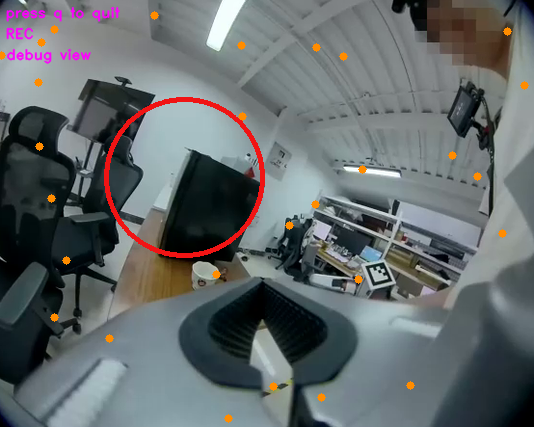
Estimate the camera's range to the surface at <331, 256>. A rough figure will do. about 2.2 meters
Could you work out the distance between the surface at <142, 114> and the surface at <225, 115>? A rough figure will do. about 1.3 meters
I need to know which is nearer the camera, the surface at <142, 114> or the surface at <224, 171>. the surface at <224, 171>
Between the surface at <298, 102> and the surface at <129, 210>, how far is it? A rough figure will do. about 3.3 meters
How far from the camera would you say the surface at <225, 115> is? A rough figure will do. about 2.0 meters
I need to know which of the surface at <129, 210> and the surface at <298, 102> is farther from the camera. the surface at <298, 102>
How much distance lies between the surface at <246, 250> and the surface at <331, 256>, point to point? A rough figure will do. about 1.5 meters
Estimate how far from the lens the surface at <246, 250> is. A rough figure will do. about 2.7 meters
